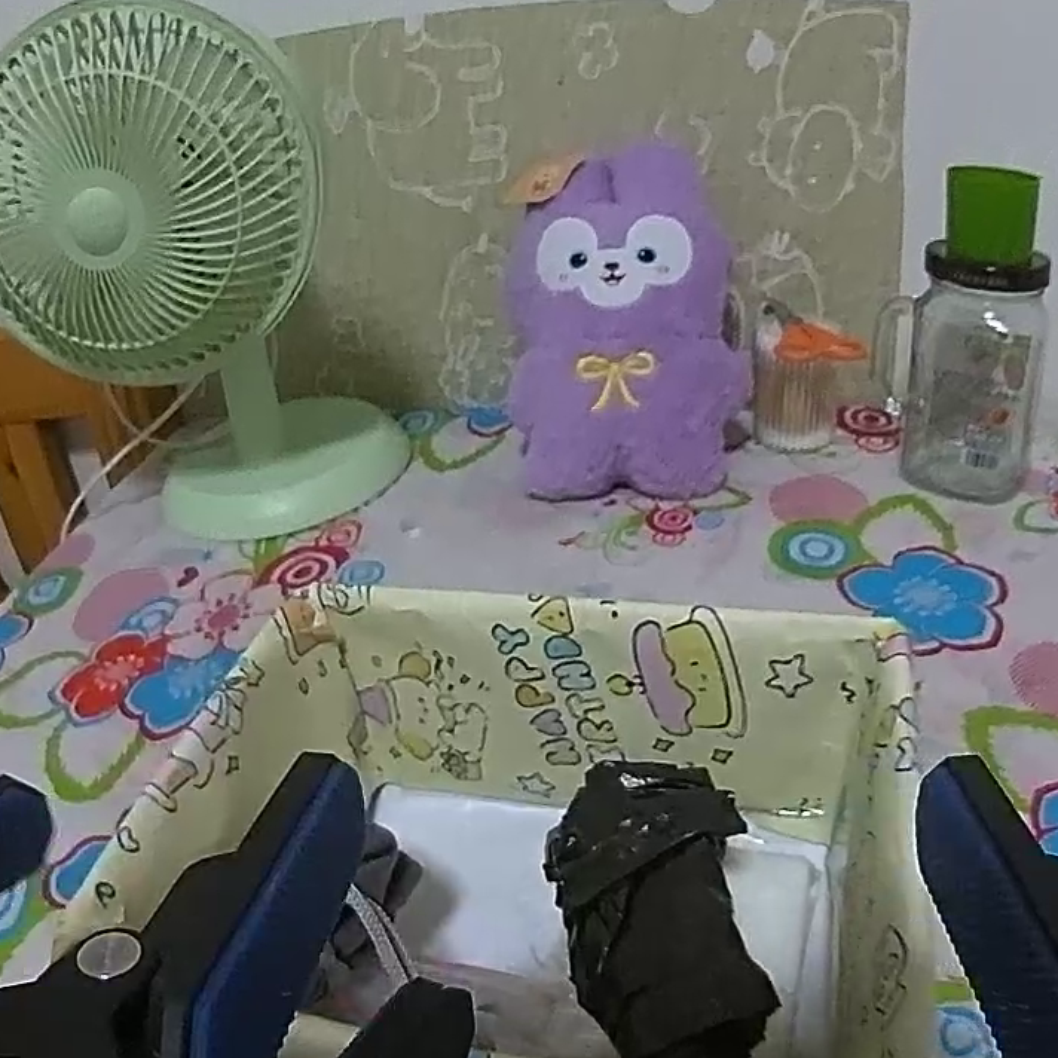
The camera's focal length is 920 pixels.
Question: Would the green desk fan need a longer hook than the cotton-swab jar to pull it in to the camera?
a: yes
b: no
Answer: b

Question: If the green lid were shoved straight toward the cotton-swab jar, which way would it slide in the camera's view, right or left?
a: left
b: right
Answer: a

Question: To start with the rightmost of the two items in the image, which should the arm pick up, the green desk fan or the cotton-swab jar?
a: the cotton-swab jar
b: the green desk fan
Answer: a

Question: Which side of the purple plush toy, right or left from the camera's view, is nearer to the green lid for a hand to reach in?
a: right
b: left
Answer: a

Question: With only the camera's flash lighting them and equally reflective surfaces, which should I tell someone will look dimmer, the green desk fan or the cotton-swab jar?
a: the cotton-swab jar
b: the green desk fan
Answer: a

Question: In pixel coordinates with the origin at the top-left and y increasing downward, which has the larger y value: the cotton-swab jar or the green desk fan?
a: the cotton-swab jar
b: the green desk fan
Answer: a

